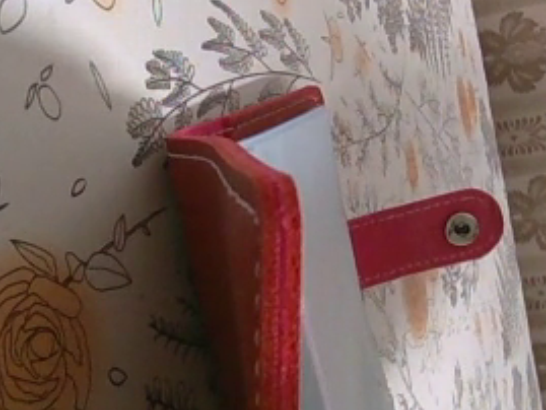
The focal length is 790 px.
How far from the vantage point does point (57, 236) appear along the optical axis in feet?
0.37

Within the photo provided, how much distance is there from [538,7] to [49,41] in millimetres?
610

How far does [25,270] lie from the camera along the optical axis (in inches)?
4.22

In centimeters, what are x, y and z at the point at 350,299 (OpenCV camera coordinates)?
(1.9, 2.4, 20.2)

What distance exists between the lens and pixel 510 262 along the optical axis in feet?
1.94

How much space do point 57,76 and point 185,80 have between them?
41mm

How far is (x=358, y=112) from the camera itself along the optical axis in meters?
0.27

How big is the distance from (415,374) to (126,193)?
0.19 metres

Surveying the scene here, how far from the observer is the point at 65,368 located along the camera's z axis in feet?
0.37

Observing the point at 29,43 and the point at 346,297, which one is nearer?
the point at 29,43

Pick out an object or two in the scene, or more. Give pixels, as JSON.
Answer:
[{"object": "card holder", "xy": [252, 289]}]

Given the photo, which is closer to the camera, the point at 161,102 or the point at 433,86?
the point at 161,102

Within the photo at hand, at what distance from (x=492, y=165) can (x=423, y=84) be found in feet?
0.70

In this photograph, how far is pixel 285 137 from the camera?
169 mm

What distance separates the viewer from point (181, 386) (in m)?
0.14

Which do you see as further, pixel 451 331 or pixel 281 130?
pixel 451 331

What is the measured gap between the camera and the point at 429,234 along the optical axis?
22.7 cm

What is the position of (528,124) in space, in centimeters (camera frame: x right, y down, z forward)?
(21.8, -6.8, 67.7)
